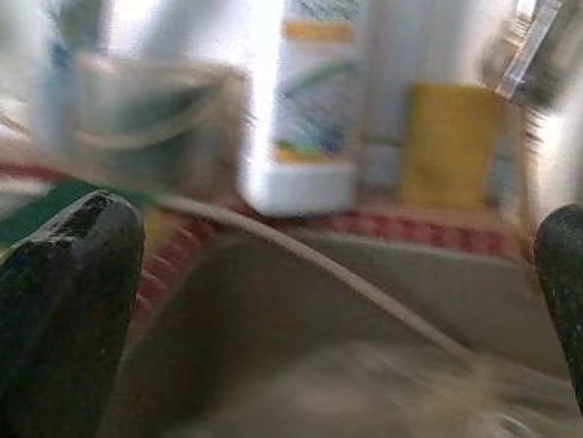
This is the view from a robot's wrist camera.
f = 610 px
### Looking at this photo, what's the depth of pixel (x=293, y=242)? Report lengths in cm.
Roughly 40.3 cm.

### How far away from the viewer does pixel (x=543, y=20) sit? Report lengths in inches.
Depth: 14.1 in.

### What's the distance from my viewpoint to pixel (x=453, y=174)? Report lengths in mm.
448 mm or so.

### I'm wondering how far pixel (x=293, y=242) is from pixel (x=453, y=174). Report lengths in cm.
Estimated: 13.6 cm.

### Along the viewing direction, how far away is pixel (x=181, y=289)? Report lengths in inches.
Depth: 14.0 in.

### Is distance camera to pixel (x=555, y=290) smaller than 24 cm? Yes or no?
yes

